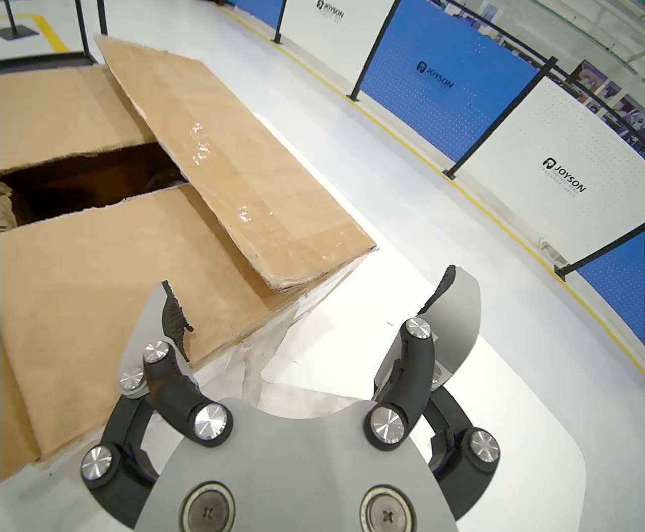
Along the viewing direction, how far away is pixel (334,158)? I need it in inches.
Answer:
around 72.5 in
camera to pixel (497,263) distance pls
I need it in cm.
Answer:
around 176.3 cm
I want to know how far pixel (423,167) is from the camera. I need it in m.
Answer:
around 2.230 m
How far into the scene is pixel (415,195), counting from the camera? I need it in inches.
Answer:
around 74.8 in
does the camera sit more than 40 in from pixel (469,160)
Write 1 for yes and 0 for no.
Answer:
1
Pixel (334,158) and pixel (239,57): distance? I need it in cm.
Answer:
around 163.1 cm
